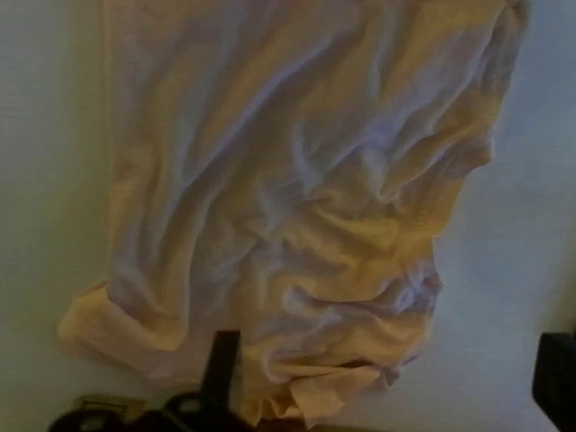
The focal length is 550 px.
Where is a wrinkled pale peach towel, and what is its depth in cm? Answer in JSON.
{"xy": [305, 109], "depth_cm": 39.0}
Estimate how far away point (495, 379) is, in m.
0.487
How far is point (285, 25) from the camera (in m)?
0.371
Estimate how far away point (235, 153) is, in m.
0.406
